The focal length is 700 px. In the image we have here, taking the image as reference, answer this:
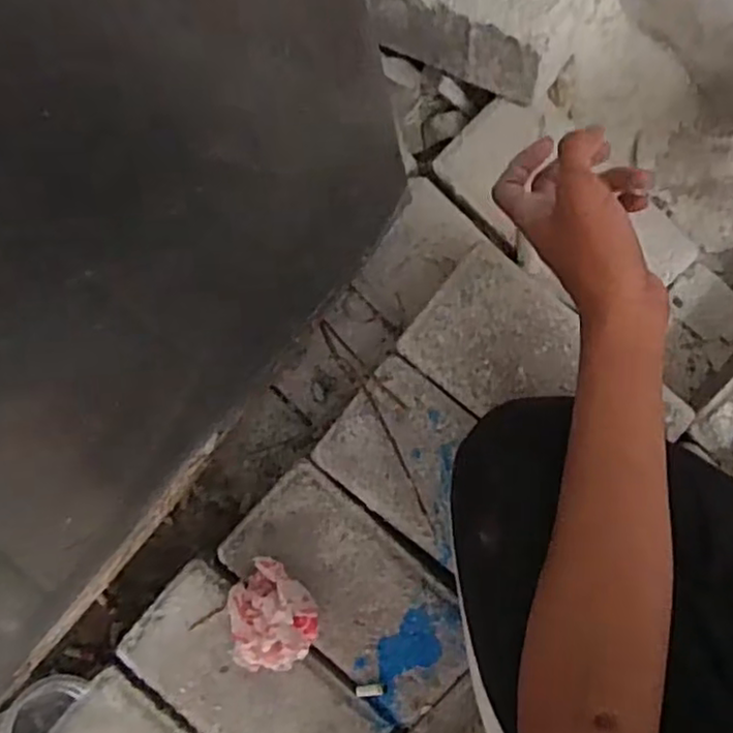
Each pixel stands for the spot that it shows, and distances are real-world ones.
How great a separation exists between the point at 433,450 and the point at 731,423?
22.2cm

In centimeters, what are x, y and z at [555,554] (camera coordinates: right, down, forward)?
(10.7, 10.7, 38.2)

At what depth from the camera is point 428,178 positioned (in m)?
0.602

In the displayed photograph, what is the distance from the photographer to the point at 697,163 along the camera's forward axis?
22.83 inches

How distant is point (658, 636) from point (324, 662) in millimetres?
262

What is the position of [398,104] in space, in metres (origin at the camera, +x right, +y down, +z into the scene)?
(0.029, -0.218, 0.624)

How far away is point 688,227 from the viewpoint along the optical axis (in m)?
0.584

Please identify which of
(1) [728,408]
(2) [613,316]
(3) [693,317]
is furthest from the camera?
(3) [693,317]

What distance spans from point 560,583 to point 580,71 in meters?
0.443

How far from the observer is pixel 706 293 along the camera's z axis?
0.566 m

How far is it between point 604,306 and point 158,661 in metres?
0.428

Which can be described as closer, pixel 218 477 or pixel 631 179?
pixel 631 179

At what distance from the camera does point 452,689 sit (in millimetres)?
518

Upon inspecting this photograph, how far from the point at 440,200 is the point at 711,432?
0.933 ft

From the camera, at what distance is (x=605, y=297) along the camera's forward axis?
36.7cm

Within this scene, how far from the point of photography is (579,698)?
0.351 metres

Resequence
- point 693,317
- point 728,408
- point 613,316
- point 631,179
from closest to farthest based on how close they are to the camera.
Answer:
point 613,316 < point 631,179 < point 728,408 < point 693,317

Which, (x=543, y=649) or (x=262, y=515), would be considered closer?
(x=543, y=649)

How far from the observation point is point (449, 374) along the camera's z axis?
20.70 inches

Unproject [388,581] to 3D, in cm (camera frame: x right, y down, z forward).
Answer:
(1.7, 16.7, 52.7)

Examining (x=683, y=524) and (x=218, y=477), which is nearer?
(x=683, y=524)

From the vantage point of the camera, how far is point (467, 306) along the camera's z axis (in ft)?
1.715

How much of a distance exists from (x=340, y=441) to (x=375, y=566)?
0.100 meters
